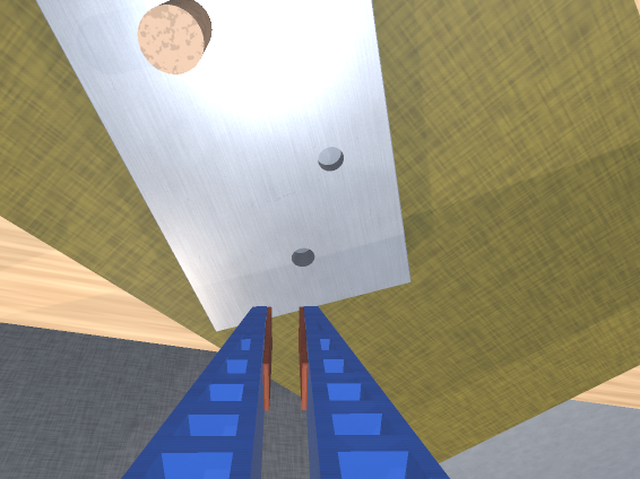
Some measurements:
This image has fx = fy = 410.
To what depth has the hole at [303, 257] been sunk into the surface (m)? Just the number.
0.012
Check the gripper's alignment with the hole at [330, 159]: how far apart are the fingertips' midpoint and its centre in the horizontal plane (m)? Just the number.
0.028
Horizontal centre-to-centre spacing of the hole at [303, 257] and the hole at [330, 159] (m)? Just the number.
0.057
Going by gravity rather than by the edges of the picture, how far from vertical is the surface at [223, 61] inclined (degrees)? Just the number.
90
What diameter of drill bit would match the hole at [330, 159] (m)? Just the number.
0.012
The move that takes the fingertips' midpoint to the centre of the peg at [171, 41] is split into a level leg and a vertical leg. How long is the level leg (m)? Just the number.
0.066
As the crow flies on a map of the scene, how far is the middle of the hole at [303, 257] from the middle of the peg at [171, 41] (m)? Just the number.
0.121
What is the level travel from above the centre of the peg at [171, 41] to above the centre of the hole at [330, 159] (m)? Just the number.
0.080
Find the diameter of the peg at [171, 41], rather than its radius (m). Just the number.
0.020
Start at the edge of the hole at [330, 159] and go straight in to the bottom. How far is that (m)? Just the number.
0.007
